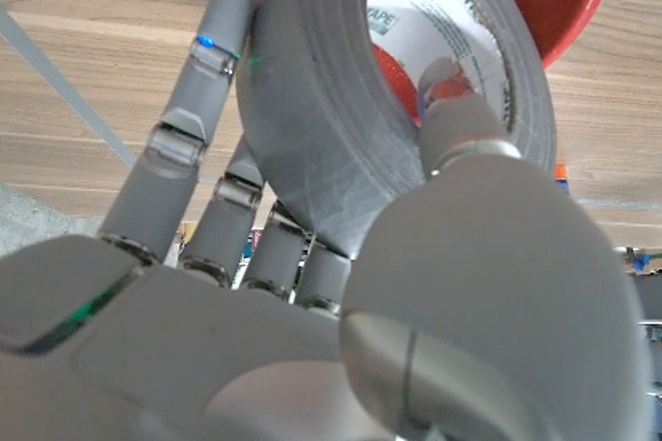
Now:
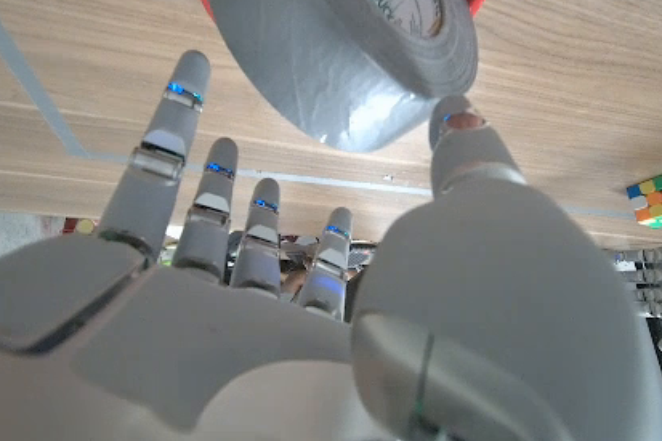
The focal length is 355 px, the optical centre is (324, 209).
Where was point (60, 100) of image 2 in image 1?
[122, 134]
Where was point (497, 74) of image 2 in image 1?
[583, 85]
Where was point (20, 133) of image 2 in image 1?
[92, 161]
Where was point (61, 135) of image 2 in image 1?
[127, 161]
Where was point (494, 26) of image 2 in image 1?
[582, 38]
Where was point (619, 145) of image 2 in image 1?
out of view
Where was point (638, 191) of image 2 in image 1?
out of view
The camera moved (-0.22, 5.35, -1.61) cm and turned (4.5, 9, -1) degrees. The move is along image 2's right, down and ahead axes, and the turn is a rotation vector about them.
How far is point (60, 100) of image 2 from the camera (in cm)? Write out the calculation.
Match in image 1: (122, 134)
Lens distortion: small, but non-square pixels can throw off triangulation
Depth by eye ≈ 36.3 cm
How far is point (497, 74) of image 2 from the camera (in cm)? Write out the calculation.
Match in image 1: (583, 85)
Lens distortion: small, but non-square pixels can throw off triangulation
Depth by eye ≈ 33.9 cm
